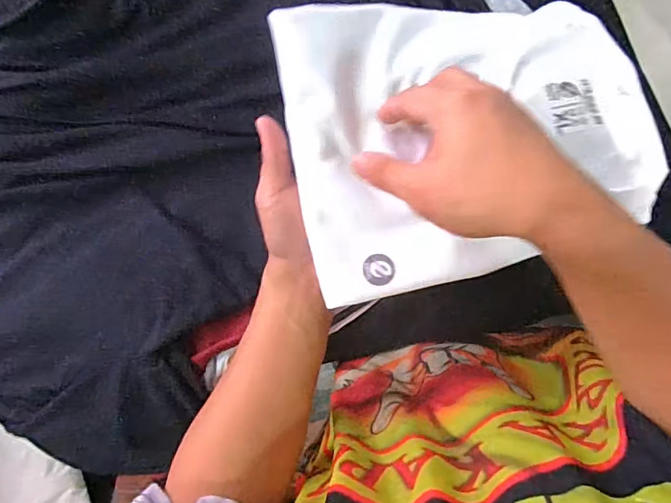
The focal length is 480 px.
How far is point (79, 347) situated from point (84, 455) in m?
0.144

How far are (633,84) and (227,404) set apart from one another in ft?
1.257

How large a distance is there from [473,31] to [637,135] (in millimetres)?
143

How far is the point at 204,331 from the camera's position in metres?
0.512

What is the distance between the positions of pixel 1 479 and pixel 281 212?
857 mm

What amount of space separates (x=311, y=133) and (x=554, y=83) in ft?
0.598

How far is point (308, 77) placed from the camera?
0.336 metres

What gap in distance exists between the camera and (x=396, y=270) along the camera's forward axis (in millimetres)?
351

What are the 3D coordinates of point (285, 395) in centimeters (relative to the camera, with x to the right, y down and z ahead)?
(-3.8, 11.1, 36.5)

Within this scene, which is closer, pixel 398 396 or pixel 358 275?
pixel 358 275

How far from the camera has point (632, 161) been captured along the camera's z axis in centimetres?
35.8

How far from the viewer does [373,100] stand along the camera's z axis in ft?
1.136

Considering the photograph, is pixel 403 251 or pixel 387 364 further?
pixel 387 364

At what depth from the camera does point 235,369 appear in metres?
0.367

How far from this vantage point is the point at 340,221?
347 mm

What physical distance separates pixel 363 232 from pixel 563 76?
0.189 metres

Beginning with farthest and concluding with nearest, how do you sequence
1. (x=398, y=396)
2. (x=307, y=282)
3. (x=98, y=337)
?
(x=98, y=337) → (x=398, y=396) → (x=307, y=282)

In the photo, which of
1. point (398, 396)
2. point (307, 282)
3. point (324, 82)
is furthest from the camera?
point (398, 396)

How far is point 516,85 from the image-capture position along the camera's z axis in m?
0.353

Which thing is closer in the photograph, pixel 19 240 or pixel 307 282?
pixel 307 282

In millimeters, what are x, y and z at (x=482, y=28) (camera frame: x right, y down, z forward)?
(111, -167, 365)

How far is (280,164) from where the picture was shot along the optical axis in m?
0.358

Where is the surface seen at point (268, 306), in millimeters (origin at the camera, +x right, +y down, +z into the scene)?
(-53, 43, 375)
